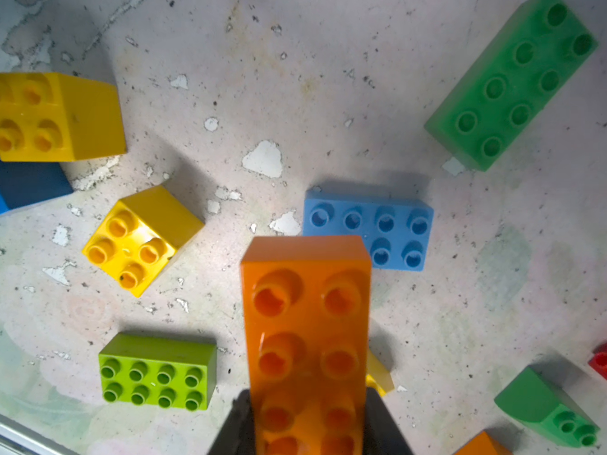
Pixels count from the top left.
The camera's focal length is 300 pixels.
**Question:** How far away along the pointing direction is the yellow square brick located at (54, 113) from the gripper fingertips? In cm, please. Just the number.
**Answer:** 6

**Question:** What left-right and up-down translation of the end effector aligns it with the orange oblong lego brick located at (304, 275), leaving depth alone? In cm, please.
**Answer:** right by 0 and up by 5

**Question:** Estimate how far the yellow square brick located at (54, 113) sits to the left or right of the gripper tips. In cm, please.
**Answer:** left by 10

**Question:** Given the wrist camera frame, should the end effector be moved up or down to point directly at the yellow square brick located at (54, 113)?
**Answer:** up

